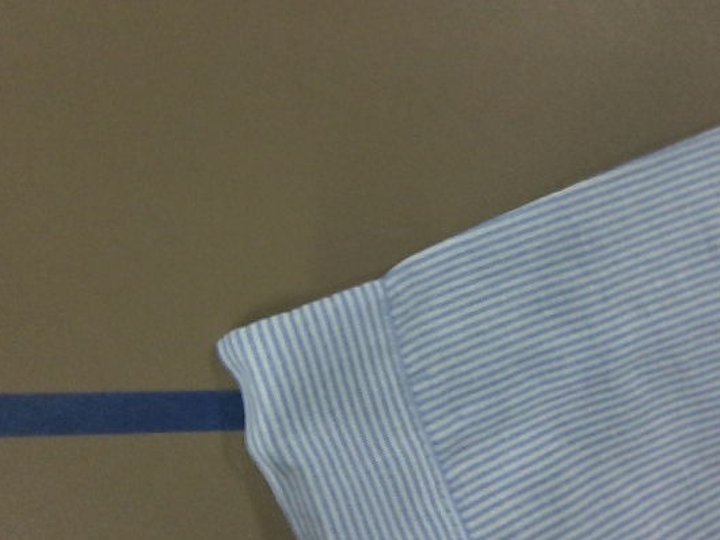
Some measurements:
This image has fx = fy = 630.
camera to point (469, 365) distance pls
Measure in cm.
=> Maybe 15.6 centimeters.
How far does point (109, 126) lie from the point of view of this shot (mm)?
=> It's roughly 141 millimeters from the lens.
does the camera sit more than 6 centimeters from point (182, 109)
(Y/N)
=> Y.
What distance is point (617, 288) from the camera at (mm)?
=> The depth is 161 millimeters.
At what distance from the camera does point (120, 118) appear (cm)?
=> That's 14.2 centimeters.
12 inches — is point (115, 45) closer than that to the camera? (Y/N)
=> Y.
